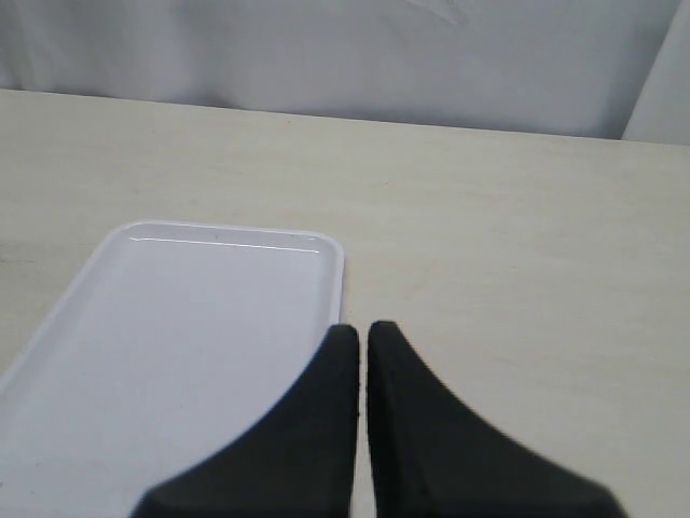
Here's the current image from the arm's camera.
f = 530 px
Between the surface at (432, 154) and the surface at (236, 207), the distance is 25.4 centimetres.
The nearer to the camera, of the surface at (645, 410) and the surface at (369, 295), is the surface at (645, 410).
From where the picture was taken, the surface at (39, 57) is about 72.7 centimetres away.
